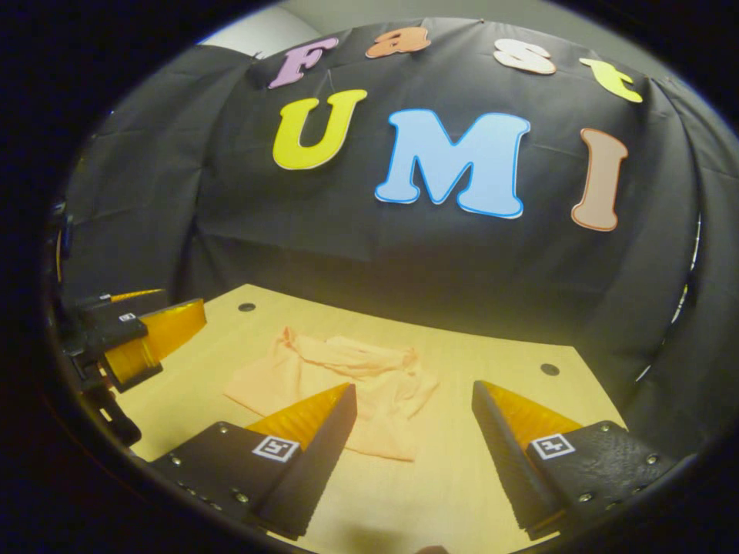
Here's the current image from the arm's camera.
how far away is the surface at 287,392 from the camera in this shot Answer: 0.361 m
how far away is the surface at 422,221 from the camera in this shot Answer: 0.549 m
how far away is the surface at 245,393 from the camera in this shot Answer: 0.336 m
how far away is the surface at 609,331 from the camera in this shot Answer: 0.419 m
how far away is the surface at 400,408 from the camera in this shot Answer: 0.333 m
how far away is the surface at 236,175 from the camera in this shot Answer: 0.674 m
